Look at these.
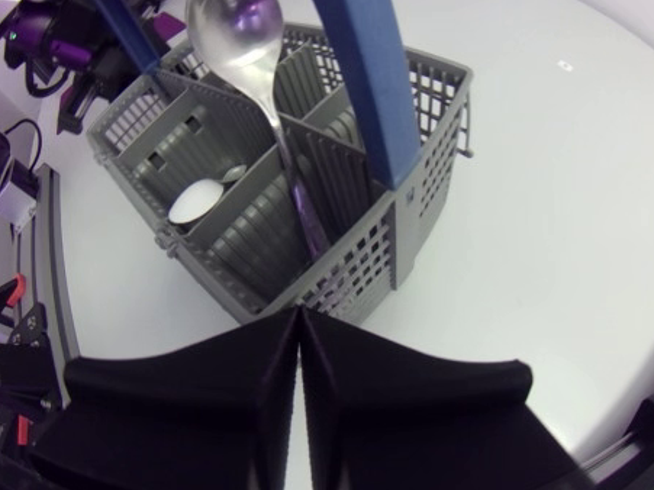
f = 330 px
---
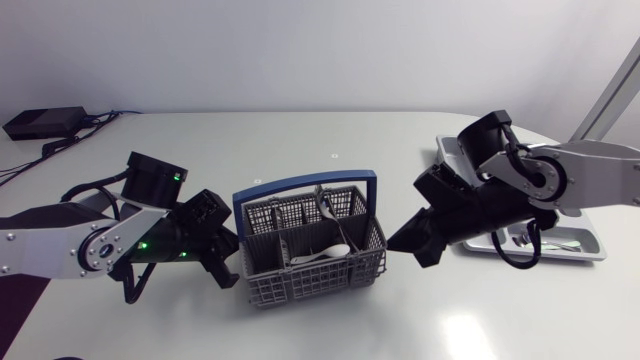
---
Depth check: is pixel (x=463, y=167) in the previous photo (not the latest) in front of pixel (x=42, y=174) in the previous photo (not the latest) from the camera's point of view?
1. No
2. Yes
2. Yes

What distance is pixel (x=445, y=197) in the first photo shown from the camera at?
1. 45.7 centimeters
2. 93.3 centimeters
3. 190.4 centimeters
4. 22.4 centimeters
4. 22.4 centimeters

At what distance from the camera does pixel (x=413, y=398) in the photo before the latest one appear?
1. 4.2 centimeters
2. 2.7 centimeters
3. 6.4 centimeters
1. 4.2 centimeters

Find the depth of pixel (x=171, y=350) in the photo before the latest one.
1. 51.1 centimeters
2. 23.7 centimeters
2. 23.7 centimeters

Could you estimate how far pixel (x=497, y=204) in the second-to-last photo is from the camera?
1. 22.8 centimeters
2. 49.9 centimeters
1. 22.8 centimeters

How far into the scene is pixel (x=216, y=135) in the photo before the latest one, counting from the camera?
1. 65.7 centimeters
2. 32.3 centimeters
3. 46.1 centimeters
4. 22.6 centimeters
4. 22.6 centimeters

